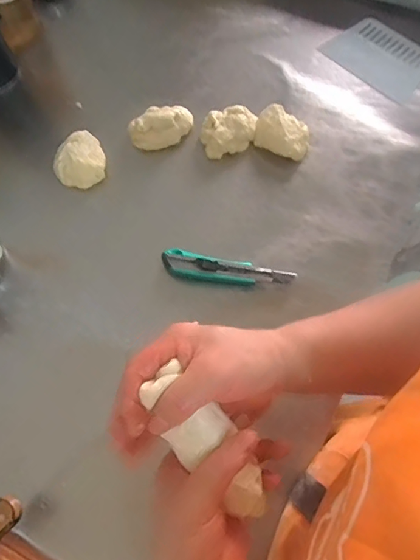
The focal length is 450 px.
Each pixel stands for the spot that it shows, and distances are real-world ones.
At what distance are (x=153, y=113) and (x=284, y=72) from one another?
230mm

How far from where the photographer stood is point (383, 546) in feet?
0.738

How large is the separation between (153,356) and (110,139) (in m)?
0.490

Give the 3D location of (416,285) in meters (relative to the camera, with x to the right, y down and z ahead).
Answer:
(0.165, 0.004, 0.360)

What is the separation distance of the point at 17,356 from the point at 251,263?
1.116 ft

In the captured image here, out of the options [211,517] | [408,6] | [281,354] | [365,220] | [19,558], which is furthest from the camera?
[408,6]

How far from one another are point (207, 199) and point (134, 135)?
0.489 feet

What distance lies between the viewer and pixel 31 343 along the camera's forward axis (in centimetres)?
61.5

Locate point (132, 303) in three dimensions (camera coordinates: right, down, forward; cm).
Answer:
(-10.6, 3.2, 61.2)

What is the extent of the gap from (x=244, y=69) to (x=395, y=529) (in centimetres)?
68.8

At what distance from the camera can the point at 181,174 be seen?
26.91 inches

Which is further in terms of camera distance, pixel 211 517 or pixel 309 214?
pixel 309 214

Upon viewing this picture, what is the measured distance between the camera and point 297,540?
15.81 inches

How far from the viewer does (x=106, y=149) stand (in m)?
0.708

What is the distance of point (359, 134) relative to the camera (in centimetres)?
68.1

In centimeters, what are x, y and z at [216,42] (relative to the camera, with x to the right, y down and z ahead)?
(1.0, -38.6, 73.1)

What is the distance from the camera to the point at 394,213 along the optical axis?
63.8 centimetres

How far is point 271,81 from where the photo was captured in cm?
72.6

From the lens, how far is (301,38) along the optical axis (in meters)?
0.740

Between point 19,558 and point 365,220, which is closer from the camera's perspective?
point 19,558

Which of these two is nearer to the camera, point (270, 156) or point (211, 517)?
point (211, 517)

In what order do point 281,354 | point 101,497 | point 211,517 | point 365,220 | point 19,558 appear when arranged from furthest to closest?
point 365,220 > point 101,497 > point 19,558 > point 281,354 > point 211,517

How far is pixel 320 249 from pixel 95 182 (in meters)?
0.343
